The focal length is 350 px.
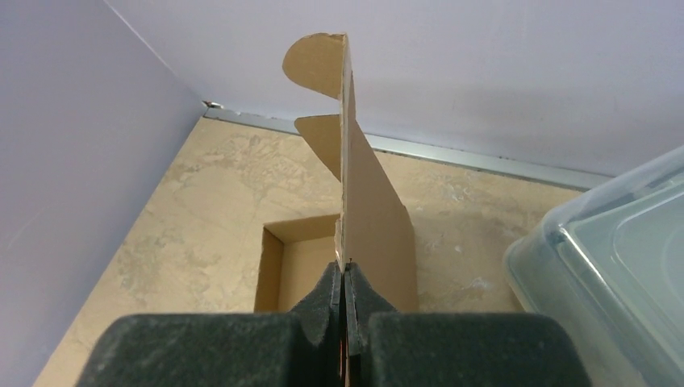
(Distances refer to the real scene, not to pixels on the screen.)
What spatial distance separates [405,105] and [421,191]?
0.11 metres

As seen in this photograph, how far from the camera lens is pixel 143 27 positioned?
1.755ft

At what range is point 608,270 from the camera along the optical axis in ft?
0.61

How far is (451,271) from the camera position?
409 millimetres

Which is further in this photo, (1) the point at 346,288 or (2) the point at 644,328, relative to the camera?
(2) the point at 644,328

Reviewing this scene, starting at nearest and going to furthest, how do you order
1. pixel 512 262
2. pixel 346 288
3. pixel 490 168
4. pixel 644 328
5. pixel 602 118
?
pixel 346 288, pixel 644 328, pixel 512 262, pixel 602 118, pixel 490 168

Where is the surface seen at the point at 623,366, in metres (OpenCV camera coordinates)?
(0.164, 0.100, 0.206)

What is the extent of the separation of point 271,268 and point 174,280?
0.18 m

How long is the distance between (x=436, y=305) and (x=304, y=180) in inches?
10.20

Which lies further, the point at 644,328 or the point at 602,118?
the point at 602,118

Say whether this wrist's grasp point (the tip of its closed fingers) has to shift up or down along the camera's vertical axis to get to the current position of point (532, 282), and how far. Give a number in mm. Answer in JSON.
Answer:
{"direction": "down", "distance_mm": 40}

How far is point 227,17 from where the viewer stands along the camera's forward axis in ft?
1.43

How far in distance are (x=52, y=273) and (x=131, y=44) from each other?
0.38 metres

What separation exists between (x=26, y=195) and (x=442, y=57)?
572 mm

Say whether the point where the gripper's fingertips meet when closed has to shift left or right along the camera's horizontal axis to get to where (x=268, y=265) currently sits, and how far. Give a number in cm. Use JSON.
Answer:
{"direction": "left", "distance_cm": 10.0}

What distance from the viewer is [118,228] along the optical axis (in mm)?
594

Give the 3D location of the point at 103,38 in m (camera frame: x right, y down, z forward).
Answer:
(-0.368, -0.241, 0.520)

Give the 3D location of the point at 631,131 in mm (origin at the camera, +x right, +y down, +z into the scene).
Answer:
(284, -67, 347)

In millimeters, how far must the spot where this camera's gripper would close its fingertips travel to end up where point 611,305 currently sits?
153

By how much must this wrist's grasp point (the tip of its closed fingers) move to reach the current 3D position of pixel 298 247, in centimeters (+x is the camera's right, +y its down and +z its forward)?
(-6.6, 4.1, 33.3)

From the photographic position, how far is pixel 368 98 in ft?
1.54

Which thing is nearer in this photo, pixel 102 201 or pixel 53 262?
pixel 53 262

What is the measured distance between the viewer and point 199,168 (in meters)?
0.60

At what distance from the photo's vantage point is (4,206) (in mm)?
460

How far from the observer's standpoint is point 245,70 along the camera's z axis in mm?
535

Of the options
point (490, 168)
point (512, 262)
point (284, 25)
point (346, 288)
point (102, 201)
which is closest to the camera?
point (346, 288)

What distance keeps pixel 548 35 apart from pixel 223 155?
1.631 feet
